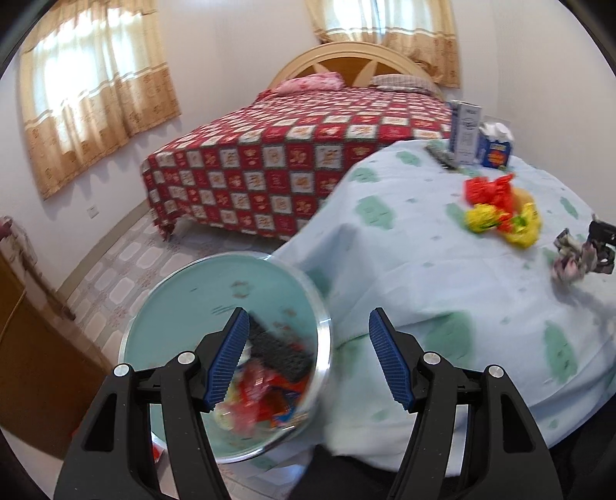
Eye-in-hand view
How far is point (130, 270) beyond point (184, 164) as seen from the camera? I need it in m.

Looks like 0.31 metres.

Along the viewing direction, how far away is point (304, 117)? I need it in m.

Close to 0.77 metres.

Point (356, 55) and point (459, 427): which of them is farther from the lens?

Point (356, 55) is the farther one.

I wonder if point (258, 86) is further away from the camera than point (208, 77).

Yes.

